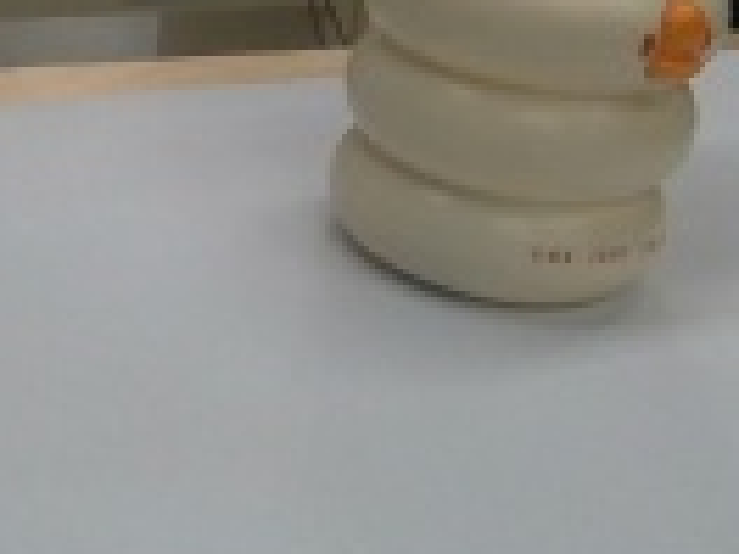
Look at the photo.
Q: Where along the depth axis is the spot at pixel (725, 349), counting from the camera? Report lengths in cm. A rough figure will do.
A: 37cm
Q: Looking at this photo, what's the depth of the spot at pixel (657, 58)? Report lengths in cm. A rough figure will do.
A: 33cm
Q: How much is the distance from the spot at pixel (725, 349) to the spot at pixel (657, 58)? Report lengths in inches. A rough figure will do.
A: 3in
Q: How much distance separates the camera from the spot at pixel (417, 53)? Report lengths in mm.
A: 344mm
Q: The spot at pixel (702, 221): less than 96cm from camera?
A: yep
